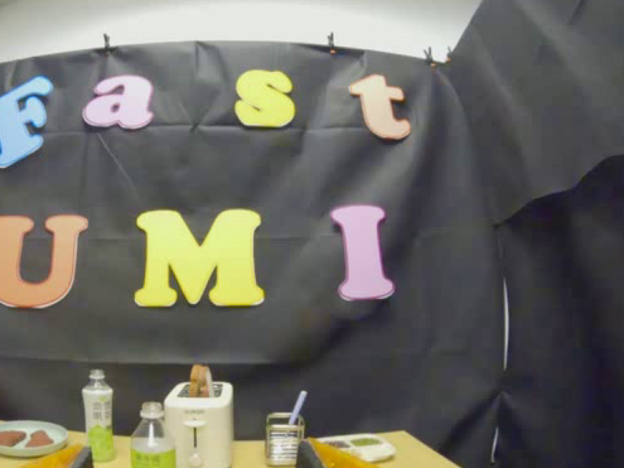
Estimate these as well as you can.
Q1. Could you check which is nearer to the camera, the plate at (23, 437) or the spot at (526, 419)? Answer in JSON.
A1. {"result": "plate at (23, 437)"}

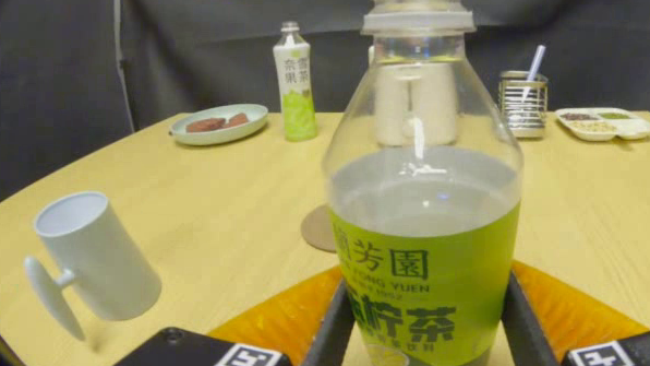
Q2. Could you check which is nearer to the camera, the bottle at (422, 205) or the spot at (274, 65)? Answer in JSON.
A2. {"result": "bottle at (422, 205)"}

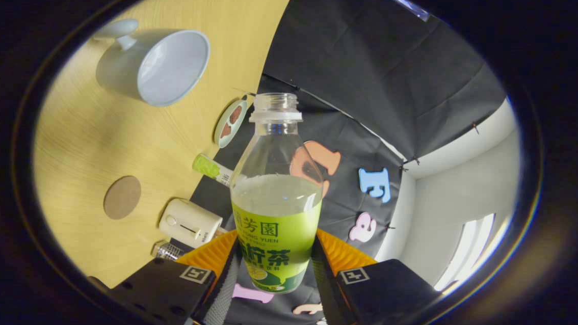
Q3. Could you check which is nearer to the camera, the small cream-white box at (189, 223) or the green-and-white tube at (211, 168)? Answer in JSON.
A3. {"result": "small cream-white box"}

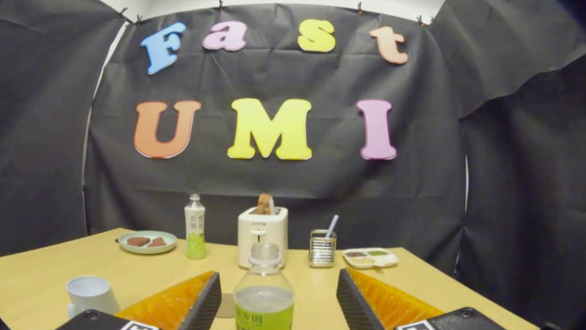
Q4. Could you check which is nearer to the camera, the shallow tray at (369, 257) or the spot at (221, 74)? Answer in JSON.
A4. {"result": "shallow tray at (369, 257)"}

